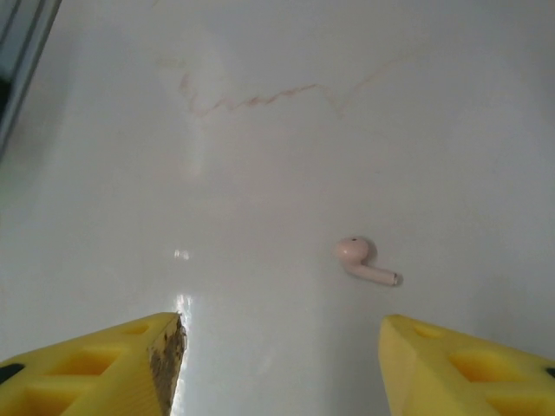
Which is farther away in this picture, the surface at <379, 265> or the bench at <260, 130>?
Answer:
bench at <260, 130>
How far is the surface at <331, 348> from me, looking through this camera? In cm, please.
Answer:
15.7
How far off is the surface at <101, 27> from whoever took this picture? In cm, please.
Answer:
28.7
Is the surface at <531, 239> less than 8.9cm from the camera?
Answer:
no
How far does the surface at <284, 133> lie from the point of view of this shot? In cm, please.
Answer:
20.7
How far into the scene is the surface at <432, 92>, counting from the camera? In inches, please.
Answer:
7.8
